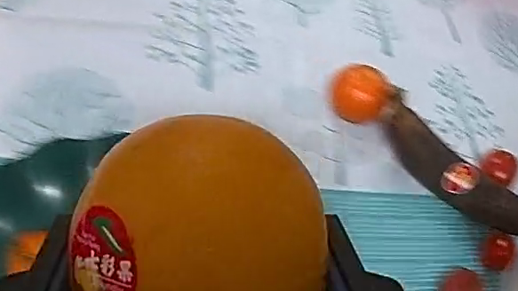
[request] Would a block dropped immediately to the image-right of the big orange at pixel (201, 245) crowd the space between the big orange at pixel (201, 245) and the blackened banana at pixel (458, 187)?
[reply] Yes.
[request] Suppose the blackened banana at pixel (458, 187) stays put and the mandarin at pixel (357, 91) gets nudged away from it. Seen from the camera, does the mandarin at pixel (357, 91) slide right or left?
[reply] Left.
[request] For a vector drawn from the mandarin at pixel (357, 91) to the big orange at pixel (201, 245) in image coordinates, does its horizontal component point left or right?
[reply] Left.
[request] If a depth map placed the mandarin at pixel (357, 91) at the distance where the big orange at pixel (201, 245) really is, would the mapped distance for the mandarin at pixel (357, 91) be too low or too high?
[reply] Too low.
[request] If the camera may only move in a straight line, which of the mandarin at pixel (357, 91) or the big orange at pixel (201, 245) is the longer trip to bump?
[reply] The mandarin.
